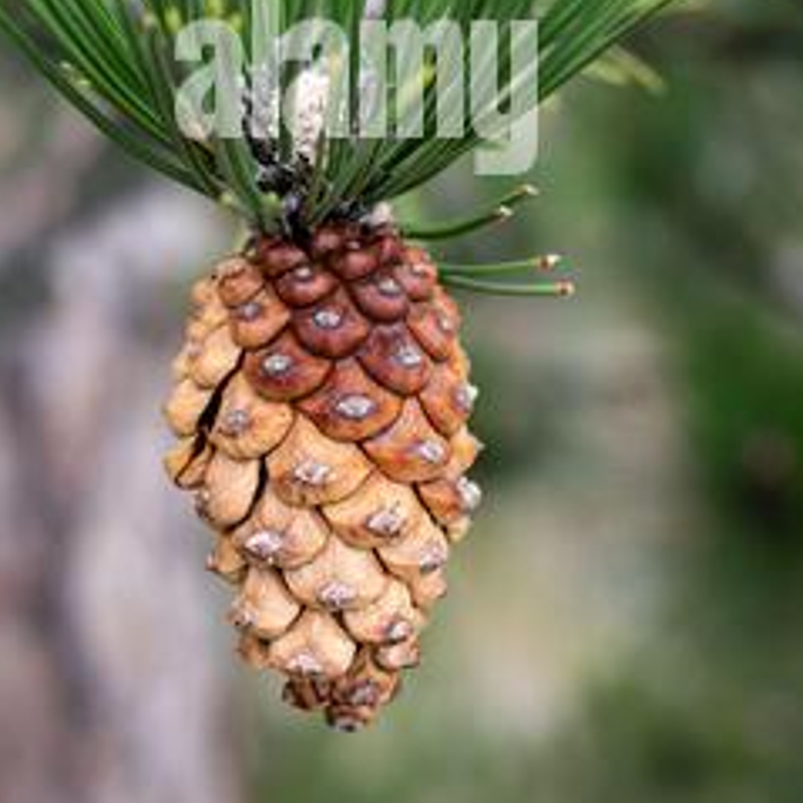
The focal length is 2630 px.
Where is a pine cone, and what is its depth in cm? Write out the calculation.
Position in the image: (327, 458)
Endpoints: (320, 230), (341, 727)
Apparent span = sqrt((341 - 320)^2 + (727 - 230)^2) = 497 px
True span ≈ 7.4 cm
Distance = focal length * true span / apparent span = 2630 * 7.4 / 497 = 39.2 cm
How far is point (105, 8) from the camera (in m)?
0.38
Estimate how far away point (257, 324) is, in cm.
39.1
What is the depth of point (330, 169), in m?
0.38
